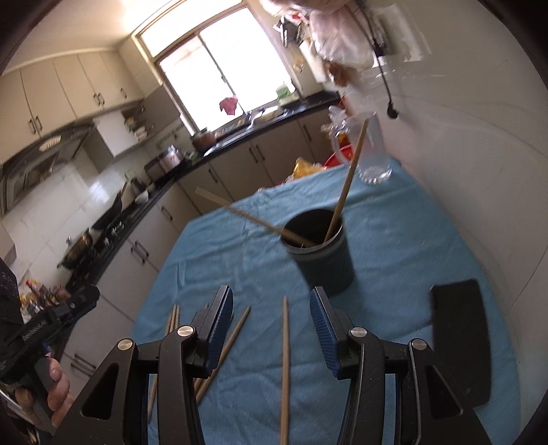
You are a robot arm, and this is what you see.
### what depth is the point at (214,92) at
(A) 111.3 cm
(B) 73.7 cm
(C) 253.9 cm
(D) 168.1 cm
(D) 168.1 cm

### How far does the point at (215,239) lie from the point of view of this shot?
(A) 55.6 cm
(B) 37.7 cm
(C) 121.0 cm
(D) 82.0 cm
(A) 55.6 cm

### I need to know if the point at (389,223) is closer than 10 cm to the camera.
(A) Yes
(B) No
(B) No

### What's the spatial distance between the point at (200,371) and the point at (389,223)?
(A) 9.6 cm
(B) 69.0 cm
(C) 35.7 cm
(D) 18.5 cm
(C) 35.7 cm

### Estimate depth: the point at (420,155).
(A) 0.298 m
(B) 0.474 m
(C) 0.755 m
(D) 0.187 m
(B) 0.474 m

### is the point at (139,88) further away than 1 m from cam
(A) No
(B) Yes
(B) Yes

